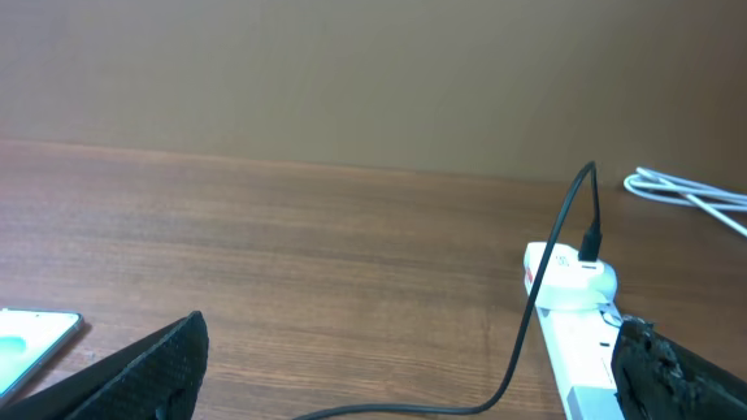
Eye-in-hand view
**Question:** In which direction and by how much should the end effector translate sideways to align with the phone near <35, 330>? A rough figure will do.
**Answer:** Approximately 28 cm to the left.

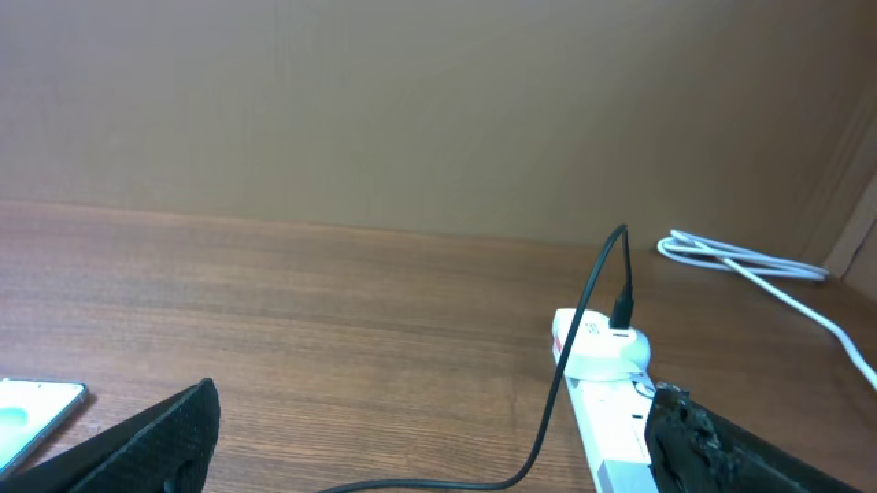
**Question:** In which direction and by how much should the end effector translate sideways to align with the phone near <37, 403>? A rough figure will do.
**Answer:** Approximately 28 cm to the left.

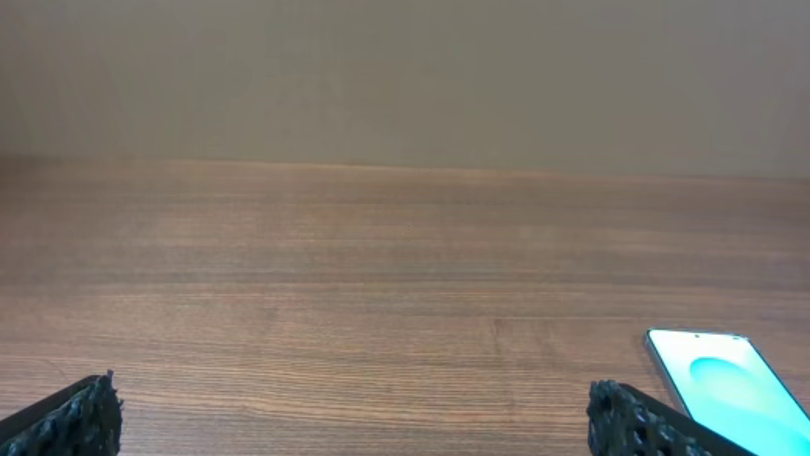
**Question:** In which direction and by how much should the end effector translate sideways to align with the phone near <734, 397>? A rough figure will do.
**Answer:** Approximately 23 cm to the right.

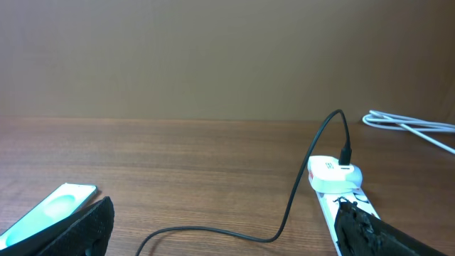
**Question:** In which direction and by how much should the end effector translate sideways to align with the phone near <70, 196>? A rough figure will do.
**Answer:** Approximately 25 cm to the left.

